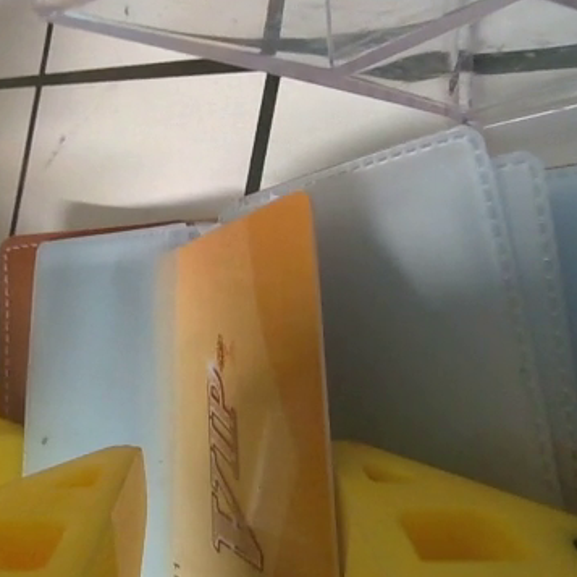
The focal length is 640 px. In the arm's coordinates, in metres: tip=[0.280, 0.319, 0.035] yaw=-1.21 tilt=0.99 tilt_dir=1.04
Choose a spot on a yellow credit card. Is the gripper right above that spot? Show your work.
Yellow credit card: at (252, 469)
Going straight down, the gripper lands at: (231, 476)
Error right in the image ≈ 0.005 m
Error up in the image ≈ 0.001 m
Image right, in the arm's axes = (cos(yaw), sin(yaw)) = (cos(-1.21), sin(-1.21)) = (0.353, -0.936)
Image up, in the arm's axes = (-sin(yaw), cos(yaw)) = (0.936, 0.353)
Move = error right × image right + error up × image up = 0.005 × (0.353, -0.936) + 0.001 × (0.936, 0.353) = (0.003, -0.004) m
Target = tip + move = (0.280, 0.319) + (0.003, -0.004) = (0.283, 0.315) m
Distance to move = √(0.003² + (-0.004)²) = 0.005 m
Lined up (within 0.02 m)? 0.005 < 0.02, so yes
